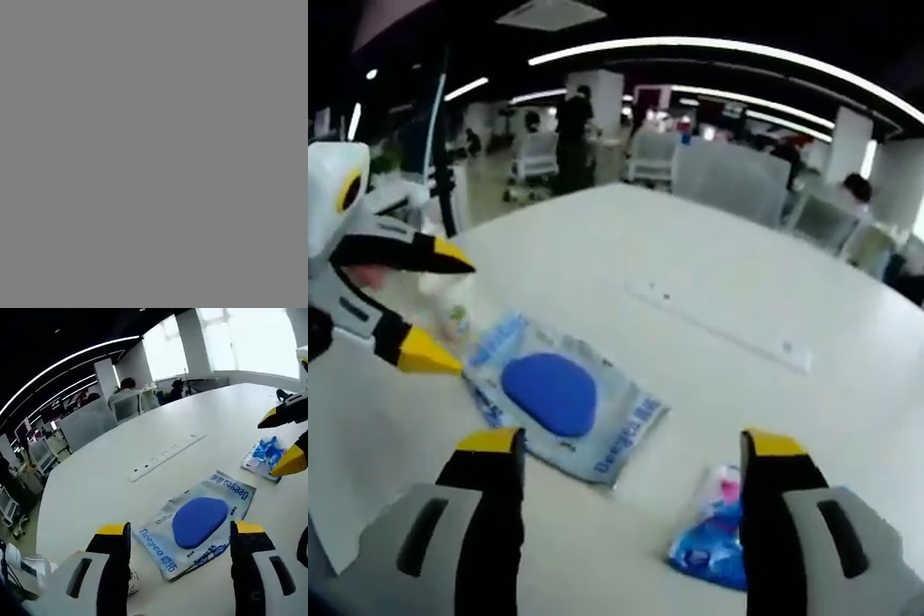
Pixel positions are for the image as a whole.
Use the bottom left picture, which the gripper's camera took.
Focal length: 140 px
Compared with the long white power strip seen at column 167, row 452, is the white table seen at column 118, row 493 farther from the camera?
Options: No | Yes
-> No
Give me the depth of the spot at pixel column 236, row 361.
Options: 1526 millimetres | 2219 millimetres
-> 1526 millimetres
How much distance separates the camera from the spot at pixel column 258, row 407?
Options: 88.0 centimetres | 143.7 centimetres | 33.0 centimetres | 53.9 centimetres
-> 53.9 centimetres
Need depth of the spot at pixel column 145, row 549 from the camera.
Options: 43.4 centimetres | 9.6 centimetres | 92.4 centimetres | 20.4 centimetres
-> 20.4 centimetres
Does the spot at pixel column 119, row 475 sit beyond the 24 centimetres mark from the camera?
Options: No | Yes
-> Yes
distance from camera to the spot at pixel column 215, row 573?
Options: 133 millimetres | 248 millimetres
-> 133 millimetres
